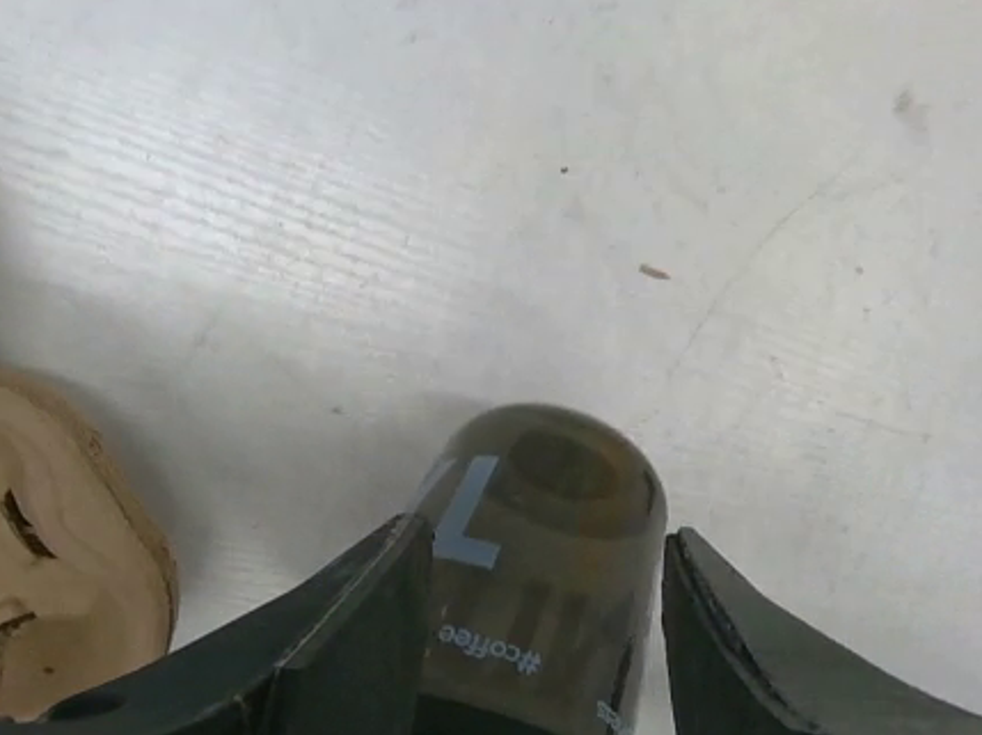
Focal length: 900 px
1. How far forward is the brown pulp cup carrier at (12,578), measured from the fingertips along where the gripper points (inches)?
about 1.7 in
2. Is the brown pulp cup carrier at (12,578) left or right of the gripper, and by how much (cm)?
left by 15.3 cm
